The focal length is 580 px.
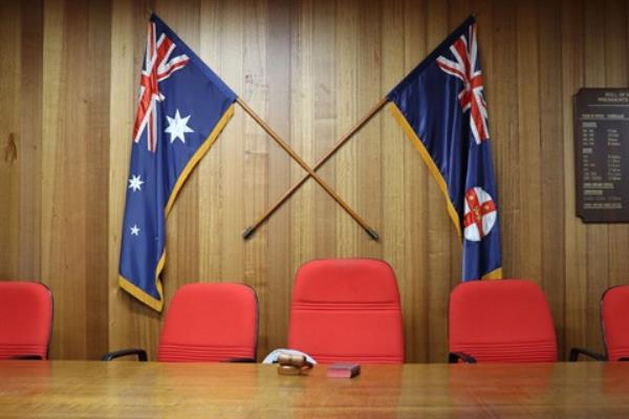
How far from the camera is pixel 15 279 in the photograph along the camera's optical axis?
3.47 meters

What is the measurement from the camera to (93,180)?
3.46 metres

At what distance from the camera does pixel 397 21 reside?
3432 millimetres

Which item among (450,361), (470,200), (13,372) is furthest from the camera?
(470,200)

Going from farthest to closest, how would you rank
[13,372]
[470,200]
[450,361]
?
1. [470,200]
2. [450,361]
3. [13,372]

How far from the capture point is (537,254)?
3.42 metres

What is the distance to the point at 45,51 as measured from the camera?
350 centimetres

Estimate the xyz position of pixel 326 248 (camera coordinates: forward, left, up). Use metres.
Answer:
(3.39, -0.07, -0.23)

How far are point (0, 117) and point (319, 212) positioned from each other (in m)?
2.01

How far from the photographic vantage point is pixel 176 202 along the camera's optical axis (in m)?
3.43

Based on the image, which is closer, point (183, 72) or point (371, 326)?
point (371, 326)

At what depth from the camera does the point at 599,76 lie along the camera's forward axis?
3.46 meters

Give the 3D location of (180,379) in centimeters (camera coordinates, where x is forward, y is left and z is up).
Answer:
(192, 44, -57)

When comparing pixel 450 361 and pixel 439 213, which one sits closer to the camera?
pixel 450 361

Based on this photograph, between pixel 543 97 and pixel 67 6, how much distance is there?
115 inches

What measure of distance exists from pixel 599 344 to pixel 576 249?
0.57 metres

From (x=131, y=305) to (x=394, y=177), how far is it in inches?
67.9

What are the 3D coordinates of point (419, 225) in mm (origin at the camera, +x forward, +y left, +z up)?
(3398, -619, -95)

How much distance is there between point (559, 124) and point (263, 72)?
1785 millimetres

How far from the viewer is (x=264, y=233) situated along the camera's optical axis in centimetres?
340

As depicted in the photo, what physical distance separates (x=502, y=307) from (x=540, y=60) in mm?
1551

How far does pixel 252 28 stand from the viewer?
343 cm
